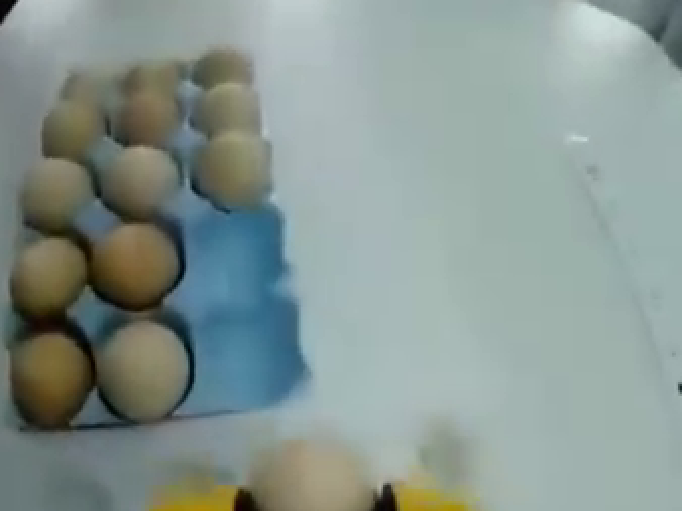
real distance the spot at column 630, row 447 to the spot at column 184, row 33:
47.1 cm
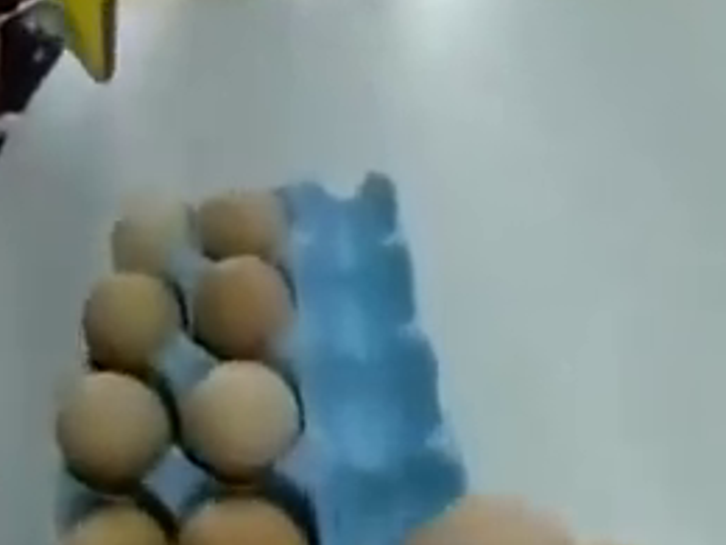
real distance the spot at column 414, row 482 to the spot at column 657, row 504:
9.3 cm
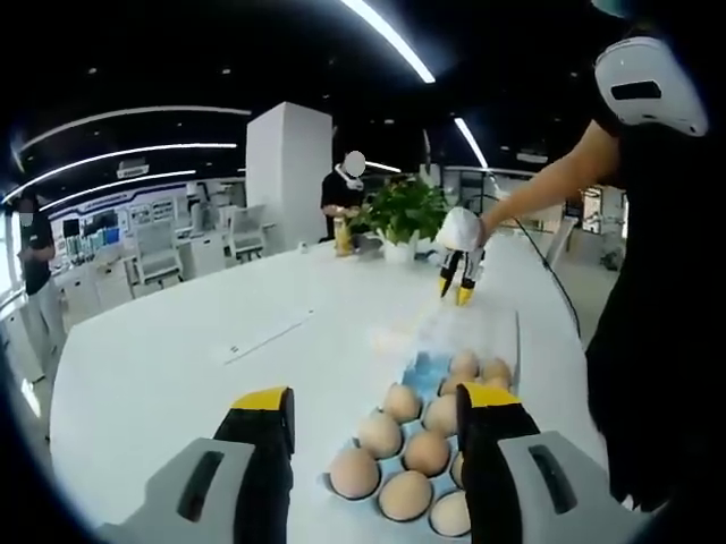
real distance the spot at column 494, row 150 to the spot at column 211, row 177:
587.4 cm
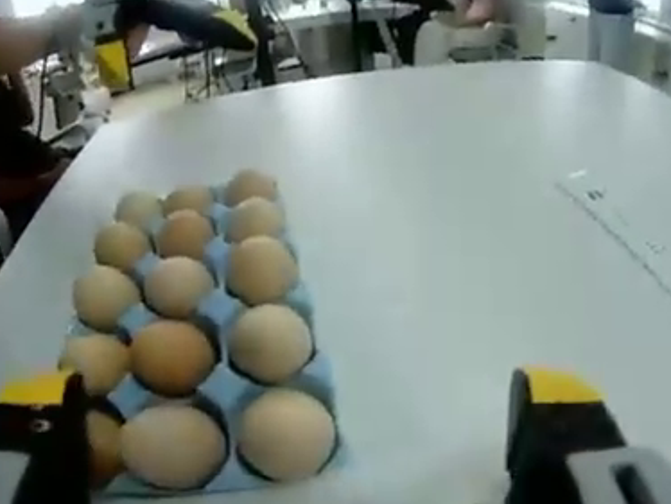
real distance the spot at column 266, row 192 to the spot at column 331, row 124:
22.9 cm
